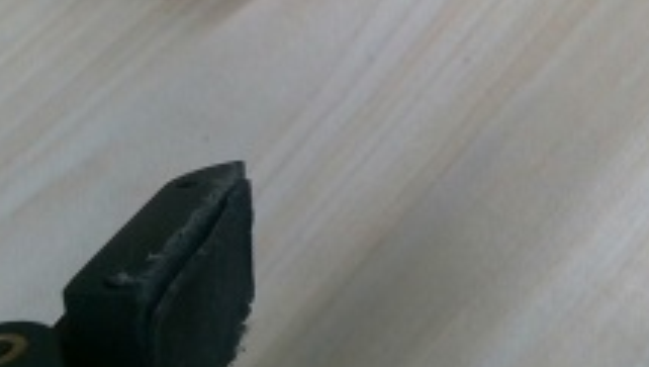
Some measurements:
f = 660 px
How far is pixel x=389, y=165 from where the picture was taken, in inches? 6.6 inches
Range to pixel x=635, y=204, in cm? 16.3 centimeters
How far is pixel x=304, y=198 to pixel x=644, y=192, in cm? 8.8 centimeters
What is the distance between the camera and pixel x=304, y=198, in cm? 16.8 centimeters
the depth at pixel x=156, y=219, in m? 0.082 meters
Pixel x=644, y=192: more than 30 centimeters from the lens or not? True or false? false
